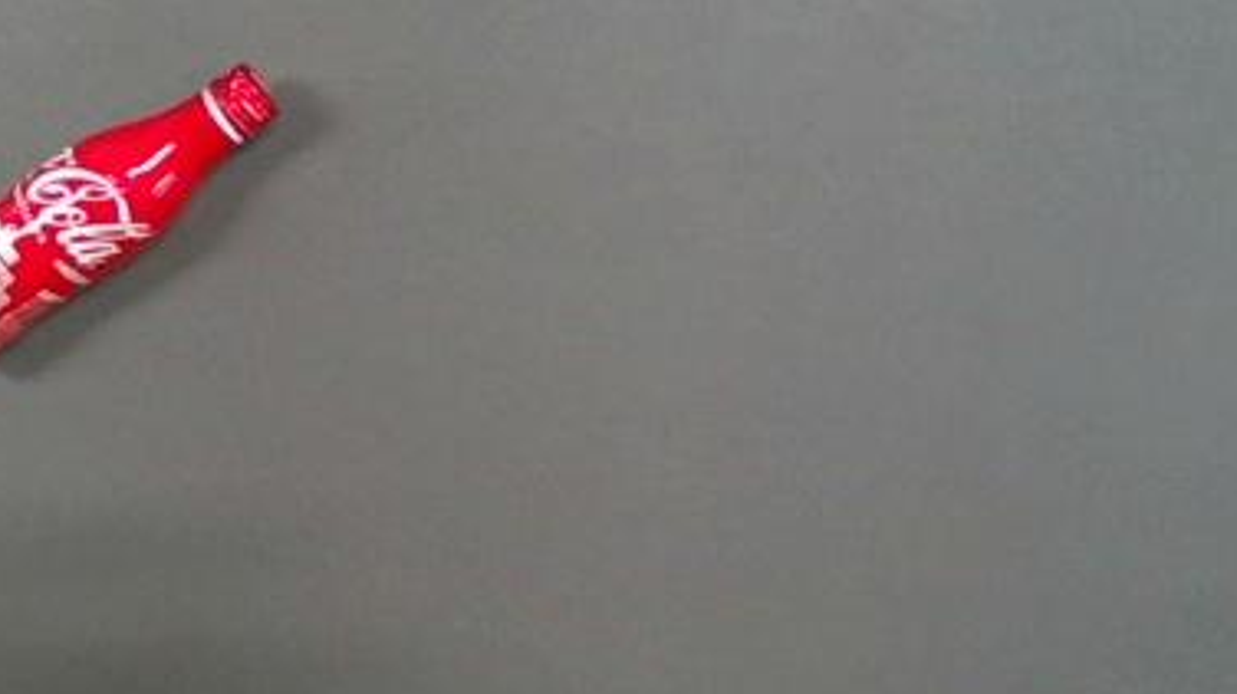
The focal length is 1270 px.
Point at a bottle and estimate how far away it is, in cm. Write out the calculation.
Position in the image: (100, 202)
Edge pixels: (44, 161), (116, 267)
Apparent size = √((116 − 44)² + (267 − 161)²) = 128 px
Actual size ≈ 5.2 cm
Distance from the camera = focal length × actual size / apparent size = 1270 × 5.2 / 128 = 51.6 cm
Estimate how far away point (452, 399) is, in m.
0.590
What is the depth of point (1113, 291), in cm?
58.8
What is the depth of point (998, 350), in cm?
59.1
